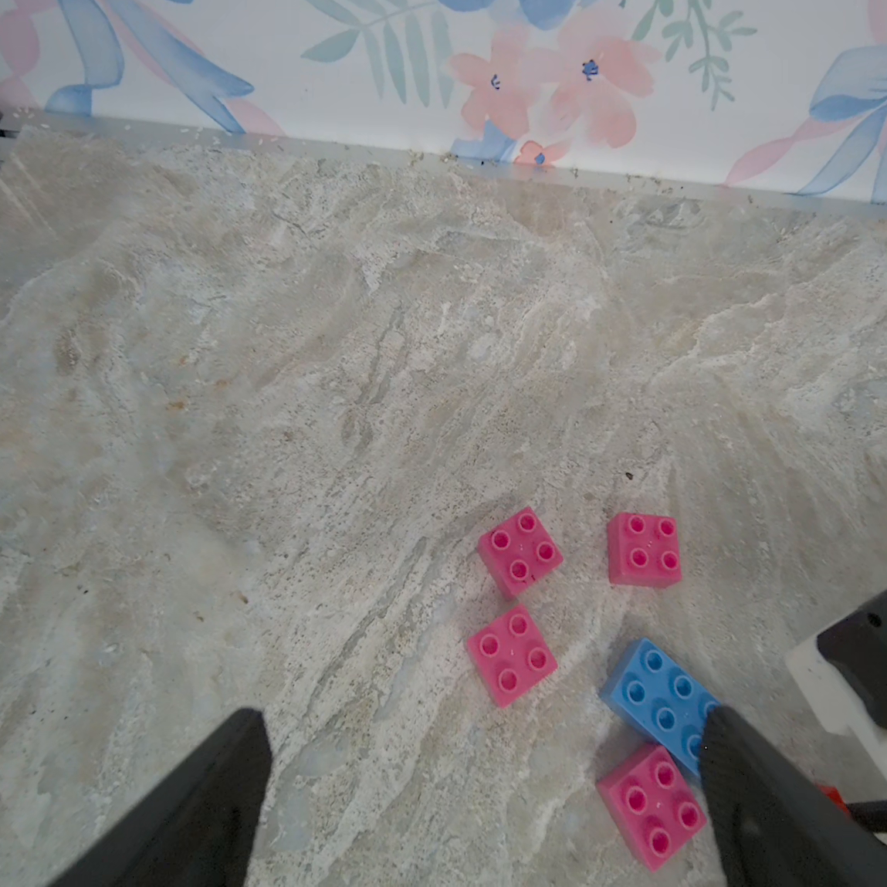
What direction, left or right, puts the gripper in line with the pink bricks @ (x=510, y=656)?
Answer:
right
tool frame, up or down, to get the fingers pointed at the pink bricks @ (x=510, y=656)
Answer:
down
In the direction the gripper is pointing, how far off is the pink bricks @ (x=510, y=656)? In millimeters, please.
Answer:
about 107 mm
